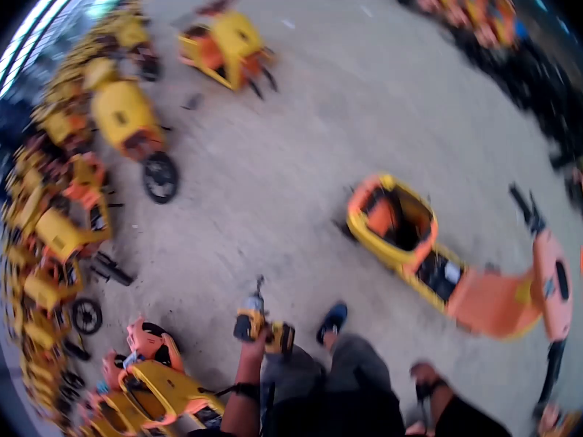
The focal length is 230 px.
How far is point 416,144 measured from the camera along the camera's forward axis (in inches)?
45.53

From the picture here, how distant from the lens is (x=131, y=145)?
3.403 feet

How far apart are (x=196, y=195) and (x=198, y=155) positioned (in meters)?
0.263

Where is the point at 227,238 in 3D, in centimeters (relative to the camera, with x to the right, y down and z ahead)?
(-37.7, 11.5, 128.5)

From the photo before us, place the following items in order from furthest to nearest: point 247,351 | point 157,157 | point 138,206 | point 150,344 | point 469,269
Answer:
point 138,206 > point 157,157 > point 150,344 > point 469,269 > point 247,351

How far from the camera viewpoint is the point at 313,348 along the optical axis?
106.3 cm

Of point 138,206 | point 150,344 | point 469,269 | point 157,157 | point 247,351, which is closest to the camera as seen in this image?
point 247,351

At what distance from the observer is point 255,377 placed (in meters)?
0.448

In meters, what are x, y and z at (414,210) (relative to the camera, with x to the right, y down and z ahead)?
(0.520, -0.037, 0.851)

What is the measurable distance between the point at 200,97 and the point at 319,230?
4.323 feet

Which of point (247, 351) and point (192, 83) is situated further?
point (192, 83)

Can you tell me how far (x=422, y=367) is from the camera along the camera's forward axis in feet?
1.616

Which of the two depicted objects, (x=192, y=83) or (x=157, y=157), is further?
(x=192, y=83)

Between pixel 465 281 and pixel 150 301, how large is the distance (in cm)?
193.8

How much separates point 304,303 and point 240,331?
776 millimetres

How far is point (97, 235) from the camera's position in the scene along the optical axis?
1.209 metres

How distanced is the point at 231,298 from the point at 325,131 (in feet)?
3.772

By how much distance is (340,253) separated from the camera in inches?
47.65

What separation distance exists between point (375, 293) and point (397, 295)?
0.128 meters

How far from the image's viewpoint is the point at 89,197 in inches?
53.44

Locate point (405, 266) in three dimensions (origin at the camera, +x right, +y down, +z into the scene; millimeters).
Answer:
(541, 224, 955)

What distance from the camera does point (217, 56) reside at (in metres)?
1.533
